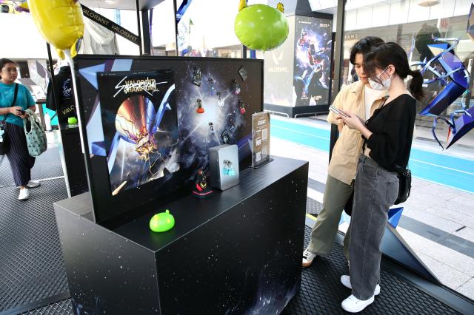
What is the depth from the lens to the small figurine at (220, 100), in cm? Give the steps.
Edge pixels: (219, 91), (220, 106)
Real span parallel to the image plane ≈ 7.3 cm
Span in pixels = √((220 - 219)² + (106 - 91)²) = 15 px
Focal length ≈ 310 px
Depth = focal length × real span / span in pixels = 310 × 7.3 / 15 = 150.9 cm
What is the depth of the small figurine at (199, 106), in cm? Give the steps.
Edge pixels: (200, 99), (200, 113)
Real span parallel to the image plane ≈ 6.6 cm
Span in pixels = 113 - 99 = 14 px
Depth = focal length × real span / span in pixels = 310 × 6.6 / 14 = 146.1 cm
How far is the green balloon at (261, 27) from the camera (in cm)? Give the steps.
Edge pixels: (233, 27), (289, 27)
Real span parallel to the image plane ≈ 28.7 cm
Span in pixels = 289 - 233 = 56 px
Depth = focal length × real span / span in pixels = 310 × 28.7 / 56 = 158.9 cm
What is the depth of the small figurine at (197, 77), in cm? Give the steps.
Edge pixels: (197, 67), (196, 85)
Real span parallel to the image plane ≈ 8.2 cm
Span in pixels = √((197 - 196)² + (85 - 67)²) = 18 px
Depth = focal length × real span / span in pixels = 310 × 8.2 / 18 = 141.2 cm
